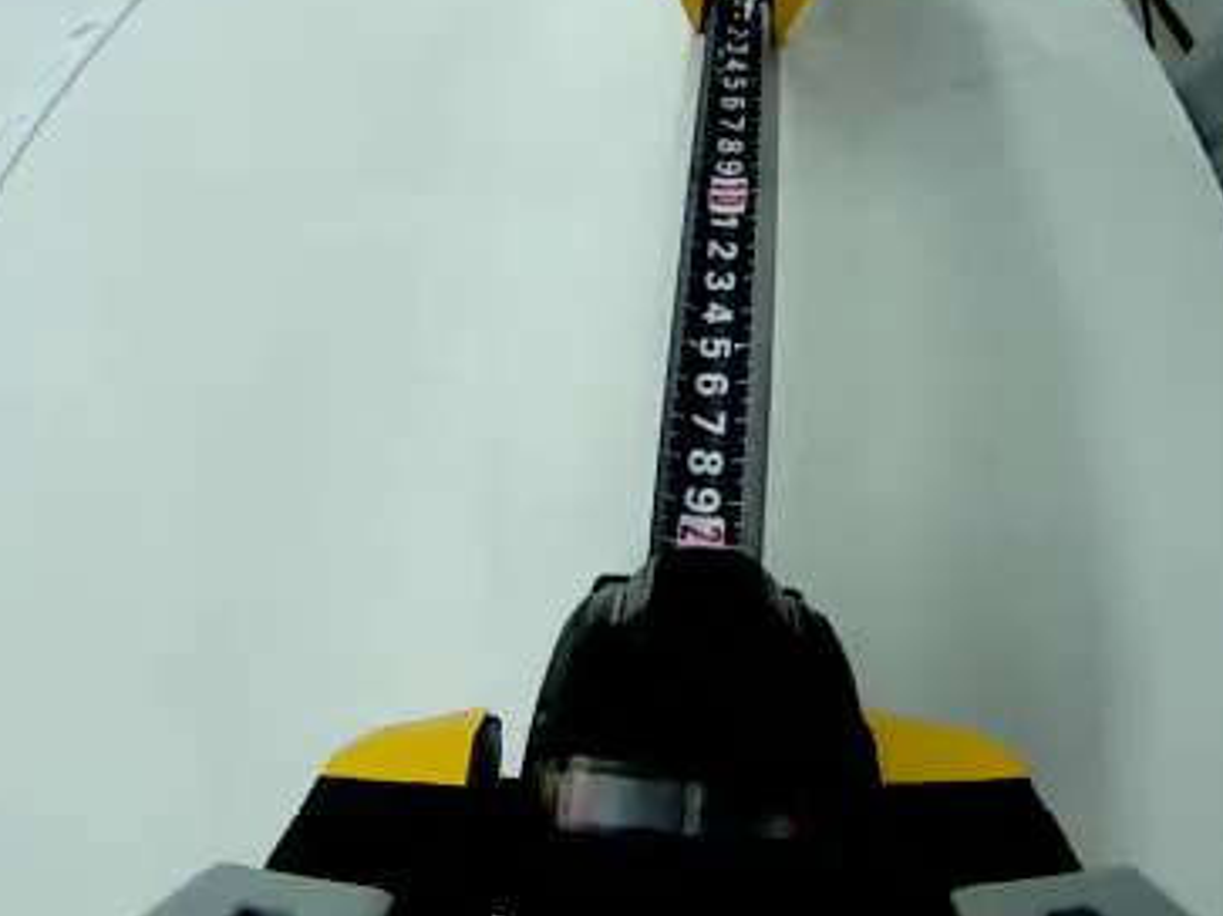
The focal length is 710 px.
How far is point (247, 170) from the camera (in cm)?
20.8
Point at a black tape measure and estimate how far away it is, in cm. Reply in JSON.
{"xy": [709, 503], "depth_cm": 15.9}
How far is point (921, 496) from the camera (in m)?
0.170
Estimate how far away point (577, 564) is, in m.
0.158
